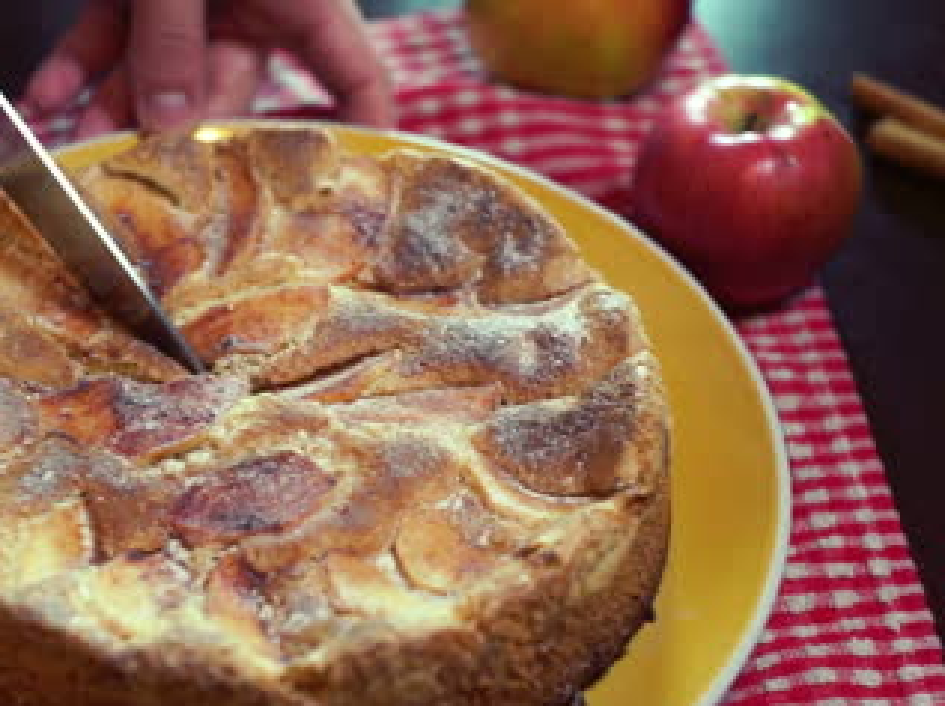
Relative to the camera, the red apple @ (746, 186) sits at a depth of 67 cm.
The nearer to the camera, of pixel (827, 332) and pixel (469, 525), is pixel (469, 525).
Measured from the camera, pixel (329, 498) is 54 cm away.
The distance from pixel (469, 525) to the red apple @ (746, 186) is 19 cm.
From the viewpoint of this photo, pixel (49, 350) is 57 cm away.
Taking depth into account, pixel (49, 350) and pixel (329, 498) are 9 cm apart.
